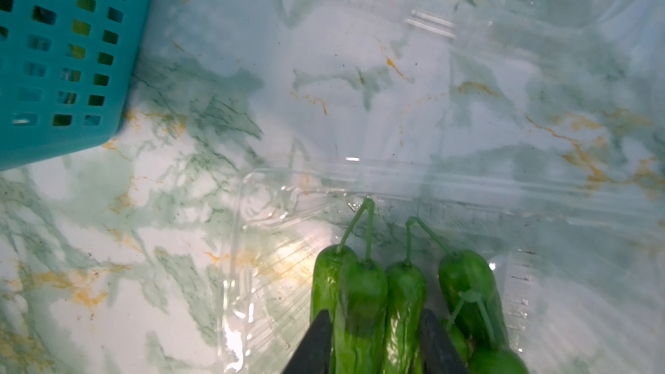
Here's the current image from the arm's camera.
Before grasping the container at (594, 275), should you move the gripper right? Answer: yep
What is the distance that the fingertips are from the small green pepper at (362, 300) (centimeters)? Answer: ~1 centimetre
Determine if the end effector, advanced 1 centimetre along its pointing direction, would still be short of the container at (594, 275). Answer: yep
